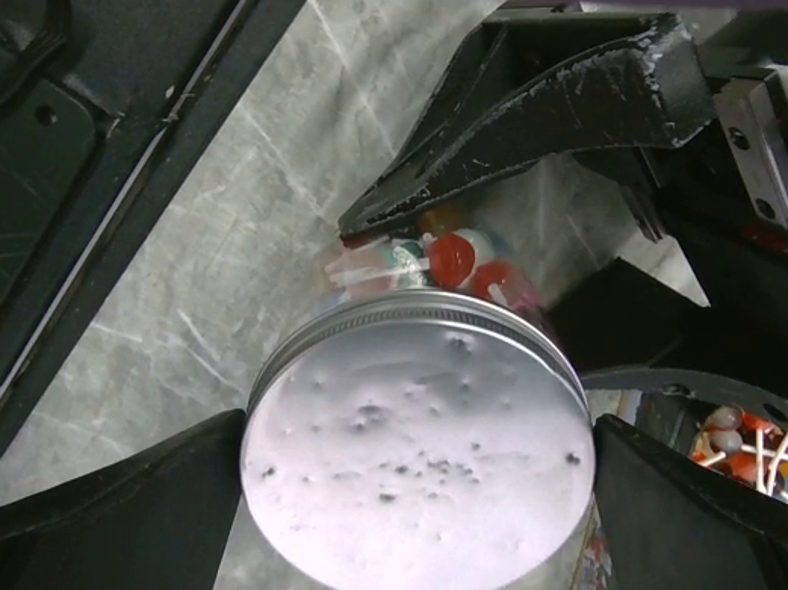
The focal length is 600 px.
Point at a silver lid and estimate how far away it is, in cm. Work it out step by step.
Location: (418, 453)
Endpoints: (244, 446), (592, 446)
Apparent size = 592 − 244 = 348 px
Real size ≈ 7.9 cm
Depth = focal length × real size ÷ apparent size = 600 × 7.9 ÷ 348 = 13.6 cm
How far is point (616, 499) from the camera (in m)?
0.12
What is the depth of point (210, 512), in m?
0.13
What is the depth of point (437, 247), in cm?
17.3
